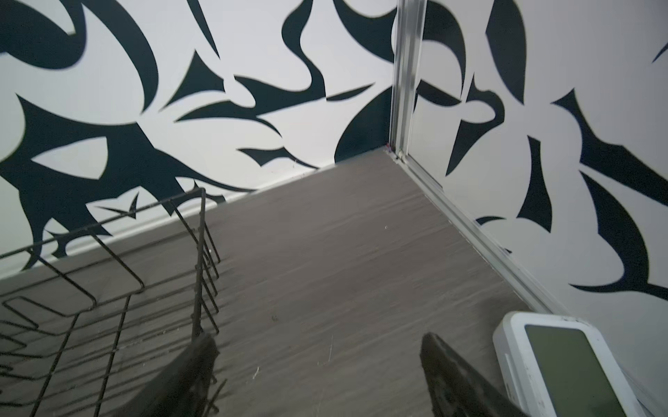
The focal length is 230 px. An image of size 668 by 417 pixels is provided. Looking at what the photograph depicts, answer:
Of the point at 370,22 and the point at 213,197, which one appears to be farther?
the point at 213,197

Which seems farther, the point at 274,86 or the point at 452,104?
the point at 274,86

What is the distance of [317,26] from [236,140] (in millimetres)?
236

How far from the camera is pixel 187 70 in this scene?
1.222 feet

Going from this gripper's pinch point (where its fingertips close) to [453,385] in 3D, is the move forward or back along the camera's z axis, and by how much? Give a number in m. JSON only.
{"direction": "back", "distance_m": 0.022}

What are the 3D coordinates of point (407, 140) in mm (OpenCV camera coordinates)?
(203, -151, 535)

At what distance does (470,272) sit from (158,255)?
20.01 inches

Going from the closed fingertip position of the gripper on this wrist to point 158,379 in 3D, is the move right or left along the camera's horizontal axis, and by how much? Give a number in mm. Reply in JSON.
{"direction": "left", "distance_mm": 46}

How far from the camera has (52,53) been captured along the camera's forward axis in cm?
31.7

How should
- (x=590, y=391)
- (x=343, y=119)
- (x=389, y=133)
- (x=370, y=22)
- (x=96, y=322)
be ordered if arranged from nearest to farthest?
1. (x=590, y=391)
2. (x=96, y=322)
3. (x=370, y=22)
4. (x=343, y=119)
5. (x=389, y=133)

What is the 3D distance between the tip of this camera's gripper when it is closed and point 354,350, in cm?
21.5

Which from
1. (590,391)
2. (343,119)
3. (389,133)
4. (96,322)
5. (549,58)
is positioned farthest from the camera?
(389,133)

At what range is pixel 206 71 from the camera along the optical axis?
1.247ft

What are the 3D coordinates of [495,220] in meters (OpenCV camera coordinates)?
(0.283, 0.014, 0.372)

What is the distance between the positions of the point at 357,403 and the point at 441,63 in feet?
1.537

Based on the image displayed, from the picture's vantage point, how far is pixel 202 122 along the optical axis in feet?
1.393

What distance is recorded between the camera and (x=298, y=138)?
0.495 metres

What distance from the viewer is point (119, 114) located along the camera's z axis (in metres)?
0.381

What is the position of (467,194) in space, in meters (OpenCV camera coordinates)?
(0.264, -0.027, 0.413)

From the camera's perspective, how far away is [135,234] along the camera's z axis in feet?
1.668

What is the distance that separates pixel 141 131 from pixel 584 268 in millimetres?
659

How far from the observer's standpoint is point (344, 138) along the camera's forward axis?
52.6 cm

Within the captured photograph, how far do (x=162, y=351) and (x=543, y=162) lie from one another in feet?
1.740

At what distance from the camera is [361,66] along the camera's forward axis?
17.48 inches

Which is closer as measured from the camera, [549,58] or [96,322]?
[549,58]

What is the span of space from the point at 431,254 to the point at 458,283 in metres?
0.049

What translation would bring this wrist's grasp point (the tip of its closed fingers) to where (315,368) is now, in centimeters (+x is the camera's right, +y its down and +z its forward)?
(-0.3, 12.1, 17.6)
